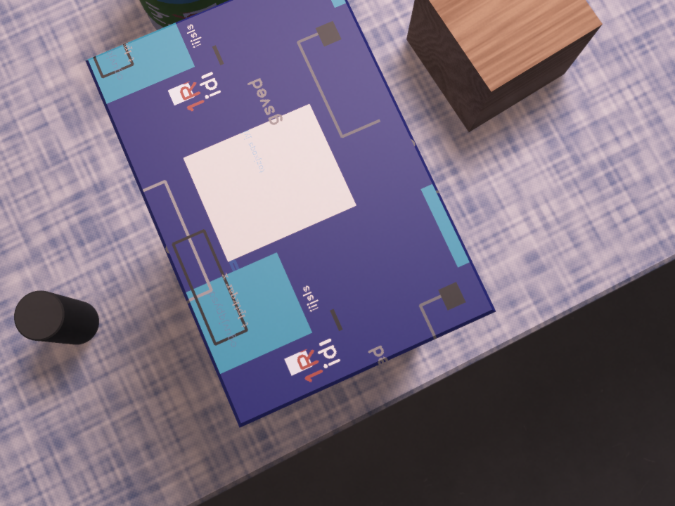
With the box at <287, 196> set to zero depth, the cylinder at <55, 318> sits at 10.9 cm.
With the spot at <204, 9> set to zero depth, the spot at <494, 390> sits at 71.7 cm.
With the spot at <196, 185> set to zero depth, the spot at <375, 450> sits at 84.3 cm.
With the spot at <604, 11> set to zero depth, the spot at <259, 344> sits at -17.9 cm.
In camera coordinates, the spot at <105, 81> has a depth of 18.4 cm.
